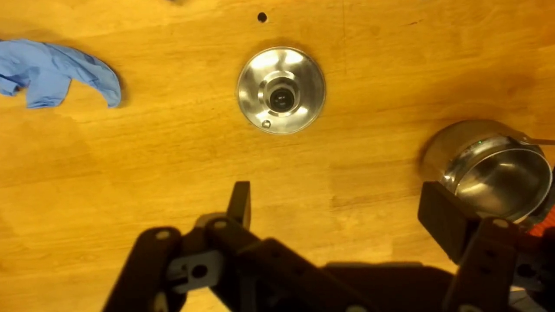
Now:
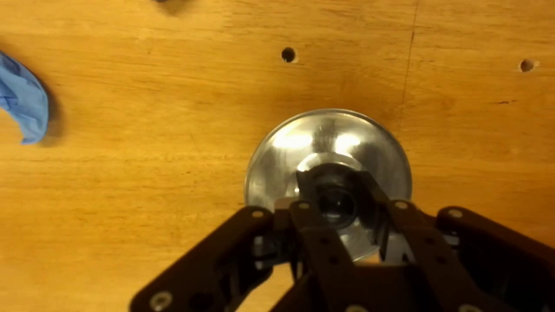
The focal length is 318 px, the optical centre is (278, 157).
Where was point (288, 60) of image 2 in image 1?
[263, 21]
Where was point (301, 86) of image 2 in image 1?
[274, 37]
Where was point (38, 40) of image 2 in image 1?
[101, 38]
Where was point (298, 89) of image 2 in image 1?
[273, 40]
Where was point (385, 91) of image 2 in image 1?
[331, 30]
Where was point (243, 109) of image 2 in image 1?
[240, 60]
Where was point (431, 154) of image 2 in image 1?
[370, 68]
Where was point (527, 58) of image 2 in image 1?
out of view
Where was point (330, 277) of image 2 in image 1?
on the gripper
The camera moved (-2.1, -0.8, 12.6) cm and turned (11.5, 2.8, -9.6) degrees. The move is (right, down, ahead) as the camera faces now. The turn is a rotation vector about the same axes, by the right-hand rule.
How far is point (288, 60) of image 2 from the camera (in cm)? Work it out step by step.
Same point in image 1: (263, 21)
Lens distortion: small
Corrected for the turn = (263, 21) rotated by (-11.5, -2.8, 9.6) degrees = (265, 89)
Parallax in y = 89 − 60 = 29 px
Pixels from centre = 89 − 157 = -68 px
Depth = (focal length × move down − pixels from centre × move ahead) ÷ parallax = (318 × (-0.8) − (-68) × 12.6) ÷ 29 = (-254.4 − (-856.8)) ÷ 29 = 602.4 ÷ 29 = 20.8 cm
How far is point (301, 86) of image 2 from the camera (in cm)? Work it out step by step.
Same point in image 1: (274, 37)
Lens distortion: small
Corrected for the turn = (274, 37) rotated by (-11.5, -2.8, 9.6) degrees = (273, 105)
Parallax in x = 273 − 301 = -28 px
Pixels from centre = 273 − 278 = -5 px
Depth = (focal length × move right − pixels from centre × move ahead) ÷ parallax = (318 × (-2.1) − (-5) × 12.6) ÷ (-28) = (-667.8 − (-63)) ÷ (-28) = -604.8 ÷ (-28) = 21.6 cm
